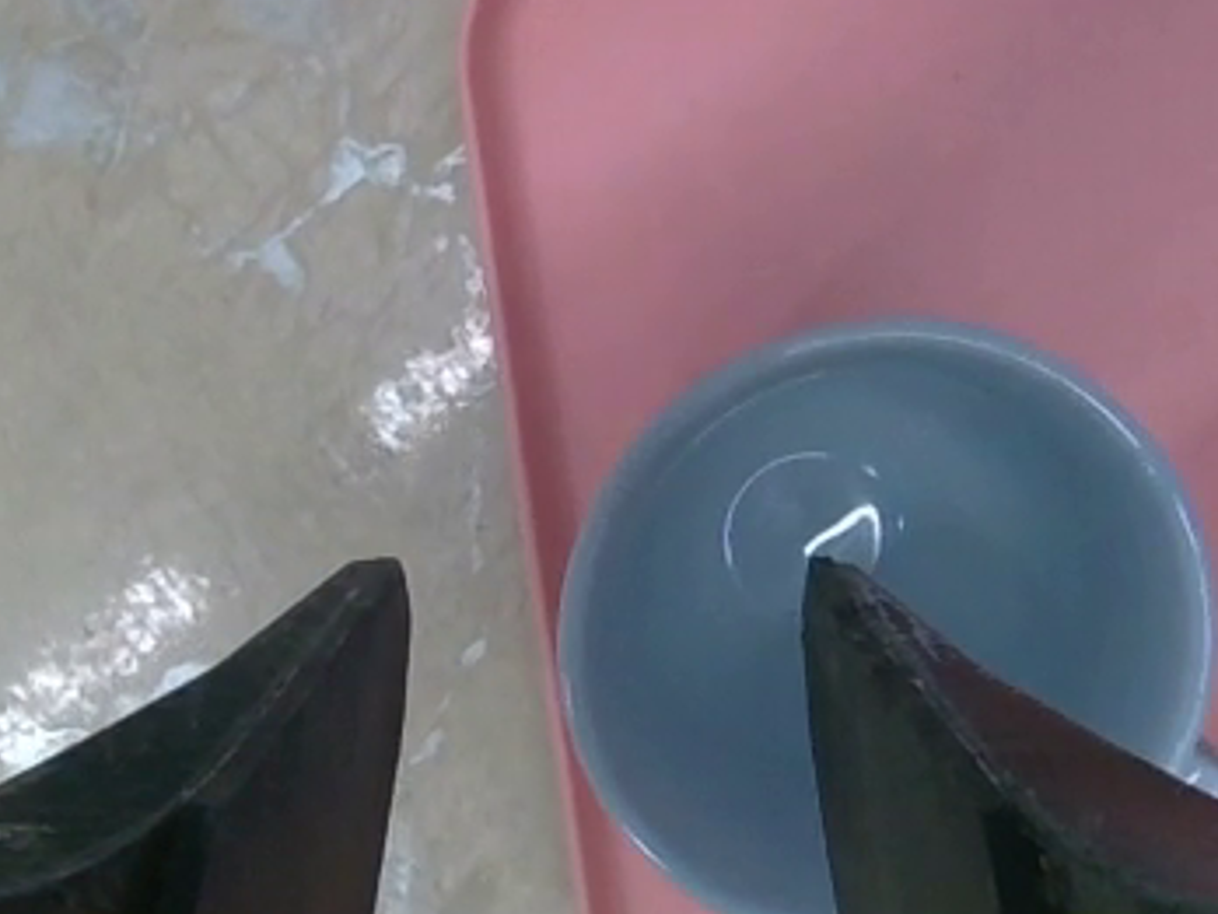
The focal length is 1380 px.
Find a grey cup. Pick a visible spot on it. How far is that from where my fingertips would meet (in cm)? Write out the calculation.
Where the fingertips would meet: at (602, 593), depth ≈ 14.9 cm
Grey cup: at (1083, 513), depth ≈ 19.7 cm
Ahead = object depth − fingertip depth = 19.7 − 14.9 = 4.8 cm
Right of the fingertips ≈ 6.8 cm
Down from the fingertips ≈ -0.6 cm
Straight-line distance = √(ahead² + right² + down²) = √(4.8² + 6.8² + (-0.6)²) = 8.3 cm
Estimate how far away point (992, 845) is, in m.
0.076
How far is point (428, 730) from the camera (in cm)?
28.4
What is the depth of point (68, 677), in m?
0.283
